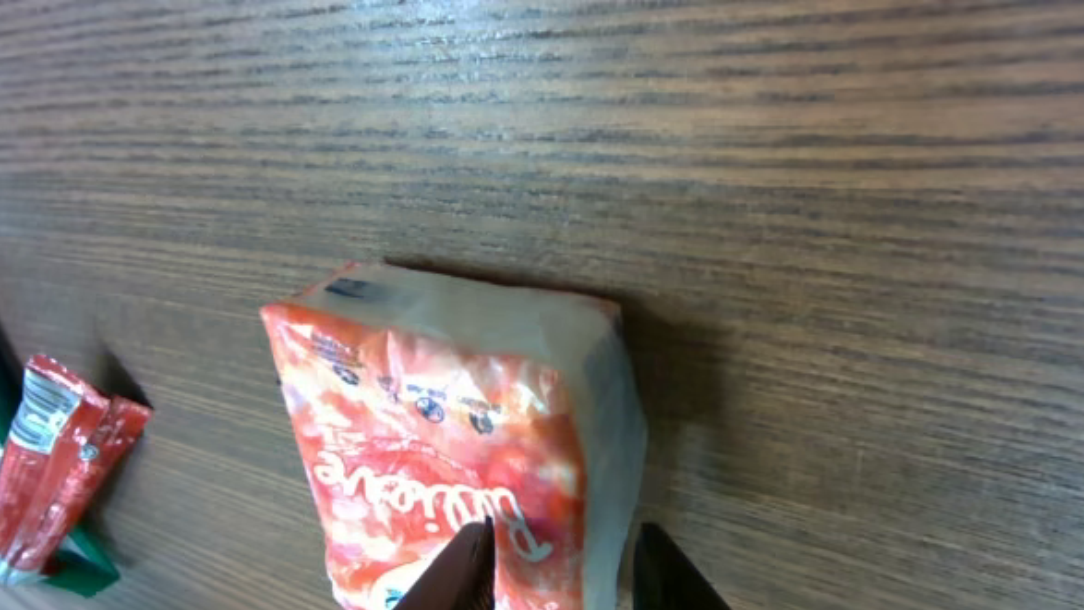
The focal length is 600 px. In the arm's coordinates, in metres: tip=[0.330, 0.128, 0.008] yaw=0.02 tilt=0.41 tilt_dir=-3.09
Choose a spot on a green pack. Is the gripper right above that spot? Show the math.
Green pack: at (85, 572)
Spot straight below the gripper: (561, 551)
Gap right in the picture ~ -0.222 m
Gap up in the picture ~ -0.123 m
Picture right, in the arm's axes = (cos(yaw), sin(yaw)) = (cos(0.02), sin(0.02)) = (1.000, 0.020)
Picture up, in the arm's axes = (-sin(yaw), cos(yaw)) = (-0.020, 1.000)
Move = gap right * picture right + gap up * picture up = -0.222 * (1.000, 0.020) + (-0.123) * (-0.020, 1.000) = (-0.220, -0.127) m
Target = tip + move = (0.330, 0.128) + (-0.220, -0.127) = (0.110, 0.001) m
Distance to move = sqrt((-0.220)**2 + (-0.127)**2) = 0.254 m
Lined up (within 0.02 m)? 0.254 >= 0.02, so no
